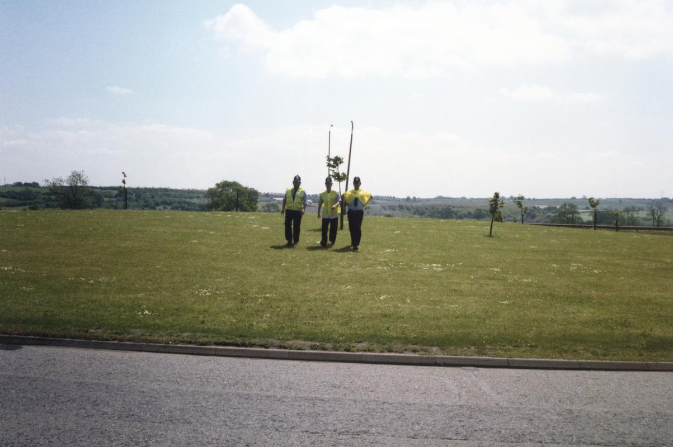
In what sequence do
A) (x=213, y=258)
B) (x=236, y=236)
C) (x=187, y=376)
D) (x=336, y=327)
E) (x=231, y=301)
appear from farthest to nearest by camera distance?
(x=236, y=236), (x=213, y=258), (x=231, y=301), (x=336, y=327), (x=187, y=376)

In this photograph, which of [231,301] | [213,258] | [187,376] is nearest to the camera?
[187,376]

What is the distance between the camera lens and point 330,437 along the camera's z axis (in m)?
5.37

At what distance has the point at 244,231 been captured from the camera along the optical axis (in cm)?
2720

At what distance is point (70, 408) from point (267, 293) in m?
7.23

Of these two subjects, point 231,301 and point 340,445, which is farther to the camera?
point 231,301

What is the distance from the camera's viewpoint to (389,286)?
1438 centimetres

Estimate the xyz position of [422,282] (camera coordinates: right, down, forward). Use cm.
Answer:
(264, 182, 1509)

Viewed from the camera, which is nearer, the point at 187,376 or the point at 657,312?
the point at 187,376

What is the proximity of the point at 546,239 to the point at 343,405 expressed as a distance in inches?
1084

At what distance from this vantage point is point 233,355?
27.1 feet

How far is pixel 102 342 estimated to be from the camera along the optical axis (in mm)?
8516

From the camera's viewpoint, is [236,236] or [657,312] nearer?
[657,312]

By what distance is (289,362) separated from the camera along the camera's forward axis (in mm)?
7977

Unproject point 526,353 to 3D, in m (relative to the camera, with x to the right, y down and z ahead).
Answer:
(3.29, 2.26, 8.47)

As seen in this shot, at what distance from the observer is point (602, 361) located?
8.16 metres

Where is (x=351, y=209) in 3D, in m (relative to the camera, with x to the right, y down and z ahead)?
(0.65, -0.59, 20.95)

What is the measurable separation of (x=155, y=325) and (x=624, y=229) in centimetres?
5534

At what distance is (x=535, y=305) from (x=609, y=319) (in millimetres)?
1732

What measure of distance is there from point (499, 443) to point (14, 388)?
20.1 feet

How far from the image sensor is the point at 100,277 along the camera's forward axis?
1423 centimetres

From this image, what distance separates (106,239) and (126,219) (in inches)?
349

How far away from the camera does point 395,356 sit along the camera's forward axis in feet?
26.8
